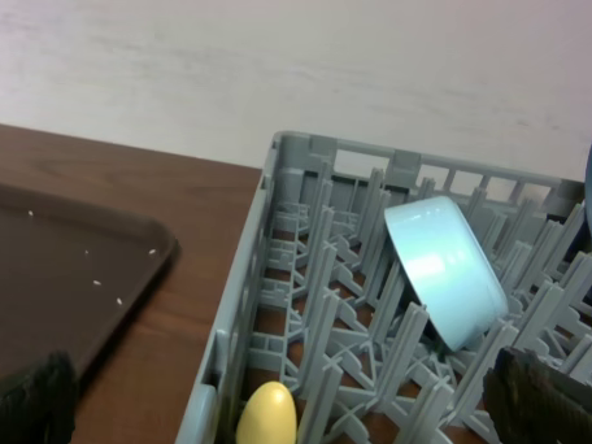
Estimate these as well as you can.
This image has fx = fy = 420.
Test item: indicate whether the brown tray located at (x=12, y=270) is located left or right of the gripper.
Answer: left
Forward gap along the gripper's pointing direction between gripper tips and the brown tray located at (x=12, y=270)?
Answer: ~0.233 m
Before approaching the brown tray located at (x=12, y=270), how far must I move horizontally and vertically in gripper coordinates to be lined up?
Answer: left: 0.222 m, down: 0.105 m
